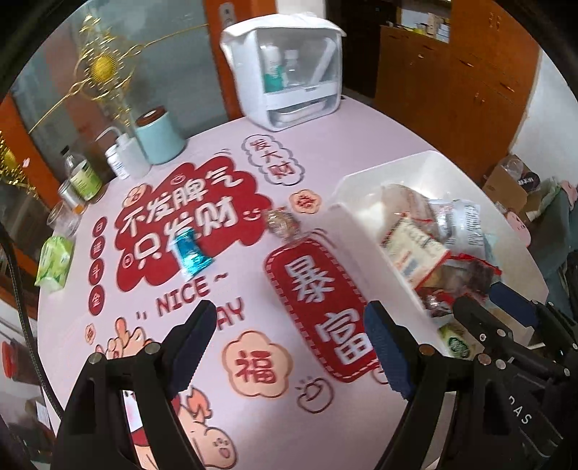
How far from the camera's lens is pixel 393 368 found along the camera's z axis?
0.239 feet

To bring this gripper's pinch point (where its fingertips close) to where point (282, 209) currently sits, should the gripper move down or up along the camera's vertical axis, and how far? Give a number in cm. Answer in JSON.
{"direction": "up", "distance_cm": 9.4}

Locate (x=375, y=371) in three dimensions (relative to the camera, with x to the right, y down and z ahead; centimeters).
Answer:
(10.7, 15.2, 22.3)

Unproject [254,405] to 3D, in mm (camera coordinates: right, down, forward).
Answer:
(-39, 189, 212)

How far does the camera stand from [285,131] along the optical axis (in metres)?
0.505

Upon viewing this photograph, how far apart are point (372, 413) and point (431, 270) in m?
0.181

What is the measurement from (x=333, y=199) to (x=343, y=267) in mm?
95

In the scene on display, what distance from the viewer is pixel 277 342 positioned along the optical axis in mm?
255

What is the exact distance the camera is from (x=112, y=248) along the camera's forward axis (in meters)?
0.354

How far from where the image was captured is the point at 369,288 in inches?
11.09

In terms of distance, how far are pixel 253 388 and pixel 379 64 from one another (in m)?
2.366

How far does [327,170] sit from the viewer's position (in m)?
0.414

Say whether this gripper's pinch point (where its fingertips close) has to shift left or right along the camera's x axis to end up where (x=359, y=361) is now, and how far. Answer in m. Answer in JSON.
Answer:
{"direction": "right", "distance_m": 0.088}

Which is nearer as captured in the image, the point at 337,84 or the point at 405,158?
the point at 405,158

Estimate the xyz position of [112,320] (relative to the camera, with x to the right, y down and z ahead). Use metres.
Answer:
(-0.294, 0.126, 0.274)

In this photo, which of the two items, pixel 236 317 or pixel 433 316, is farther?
pixel 236 317

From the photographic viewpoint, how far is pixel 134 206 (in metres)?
0.412

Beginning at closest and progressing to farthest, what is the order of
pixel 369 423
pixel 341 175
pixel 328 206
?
pixel 369 423, pixel 328 206, pixel 341 175

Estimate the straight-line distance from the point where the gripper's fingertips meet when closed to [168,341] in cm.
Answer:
7.3

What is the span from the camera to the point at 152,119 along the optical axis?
393mm

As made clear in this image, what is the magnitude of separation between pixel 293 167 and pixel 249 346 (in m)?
0.334

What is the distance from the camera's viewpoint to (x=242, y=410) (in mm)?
208

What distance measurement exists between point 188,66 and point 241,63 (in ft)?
0.627

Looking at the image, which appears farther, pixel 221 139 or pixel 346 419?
pixel 221 139

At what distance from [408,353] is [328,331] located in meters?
0.199

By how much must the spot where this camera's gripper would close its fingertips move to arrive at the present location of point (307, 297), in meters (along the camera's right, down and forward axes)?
(0.027, 0.032, 0.153)

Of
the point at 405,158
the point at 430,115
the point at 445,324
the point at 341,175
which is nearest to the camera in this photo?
the point at 445,324
